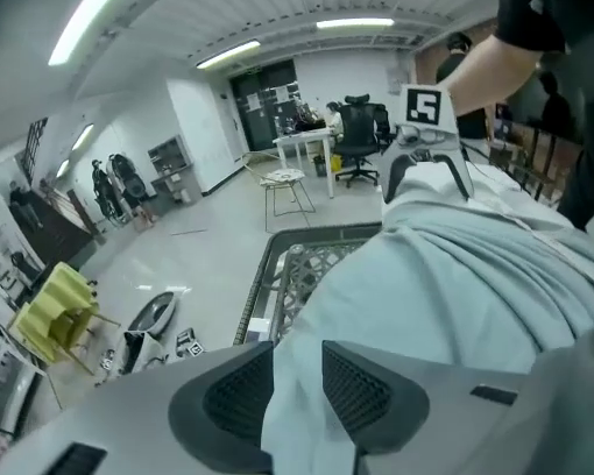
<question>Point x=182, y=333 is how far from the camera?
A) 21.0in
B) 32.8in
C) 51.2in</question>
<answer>B</answer>
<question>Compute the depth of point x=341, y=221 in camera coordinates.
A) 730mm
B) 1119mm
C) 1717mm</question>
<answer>C</answer>
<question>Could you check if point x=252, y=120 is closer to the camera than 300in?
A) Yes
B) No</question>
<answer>A</answer>
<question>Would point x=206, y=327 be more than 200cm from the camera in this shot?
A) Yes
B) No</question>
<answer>B</answer>
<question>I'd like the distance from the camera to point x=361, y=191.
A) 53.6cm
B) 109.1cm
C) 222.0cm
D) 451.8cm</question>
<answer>C</answer>
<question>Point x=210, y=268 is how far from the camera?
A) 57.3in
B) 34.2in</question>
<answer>A</answer>
